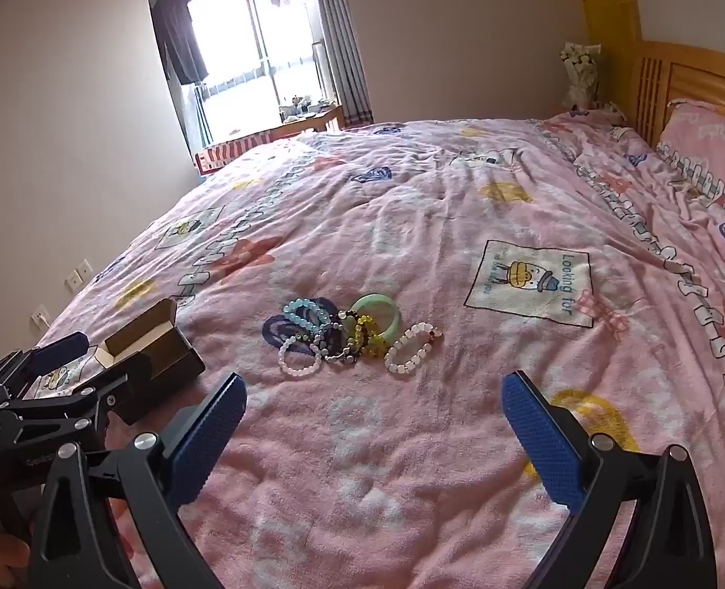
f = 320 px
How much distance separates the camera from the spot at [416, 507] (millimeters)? about 237 millimeters
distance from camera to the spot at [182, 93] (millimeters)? about 2235 millimeters
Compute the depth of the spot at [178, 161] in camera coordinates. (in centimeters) about 187.1 centimeters
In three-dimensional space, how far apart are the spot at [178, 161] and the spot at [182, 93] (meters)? about 1.091 meters
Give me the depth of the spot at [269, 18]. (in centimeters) about 196.0 centimeters
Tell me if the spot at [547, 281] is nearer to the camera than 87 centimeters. yes
